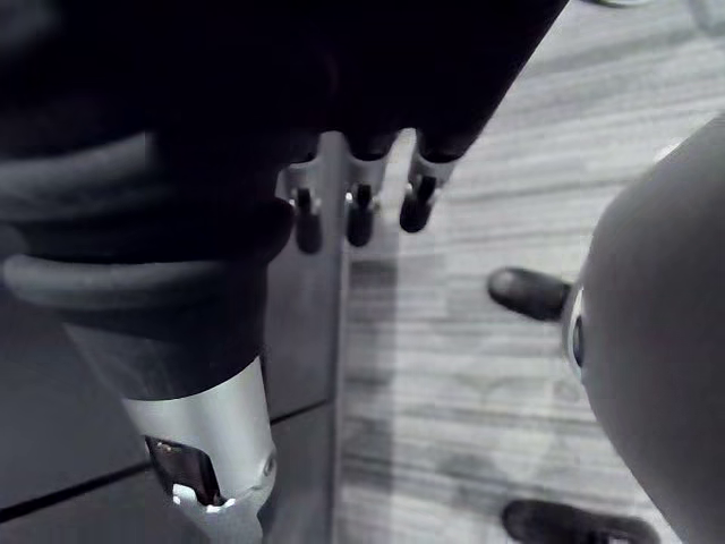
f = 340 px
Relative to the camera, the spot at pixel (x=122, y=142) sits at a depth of 0.041 meters.
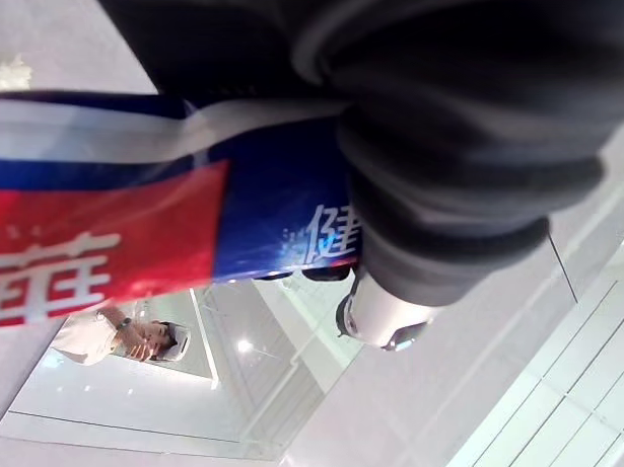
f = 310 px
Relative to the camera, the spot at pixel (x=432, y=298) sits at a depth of 0.086 meters.
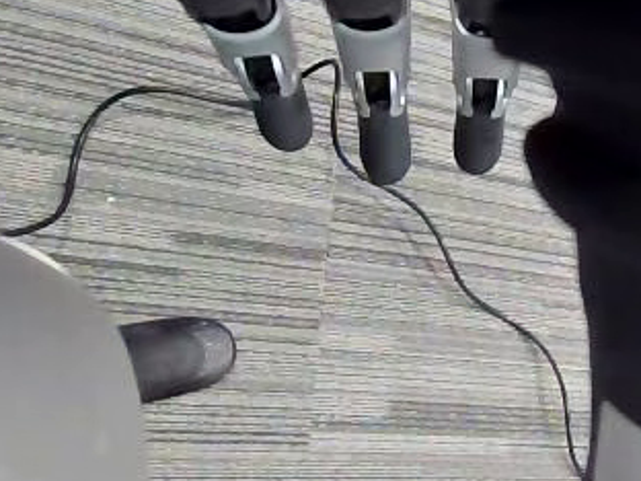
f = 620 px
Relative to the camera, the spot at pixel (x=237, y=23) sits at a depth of 0.133 meters.
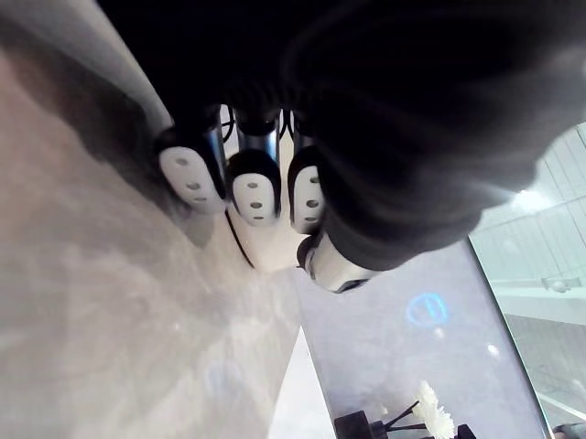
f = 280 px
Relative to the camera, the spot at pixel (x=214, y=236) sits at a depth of 0.143 meters.
